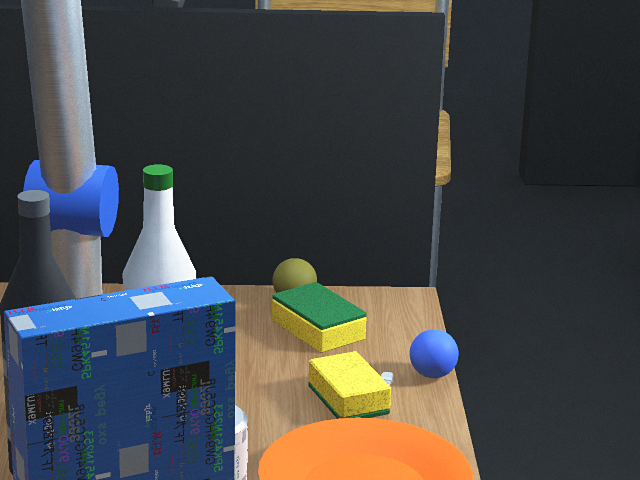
What's the real length of the sponge seen at [319, 317], longest dimension? I need it in m. -> about 0.12 meters
How far should the jaws open to grab the ball seen at [433, 353]? I need it in m. -> about 0.05 meters
I'm wondering how far the sponge seen at [319, 317] is from the ball seen at [433, 353]. I need it in m. -> about 0.16 meters
What's the distance from my viewpoint to the ball seen at [433, 353]? I need it in m. -> about 1.81 meters
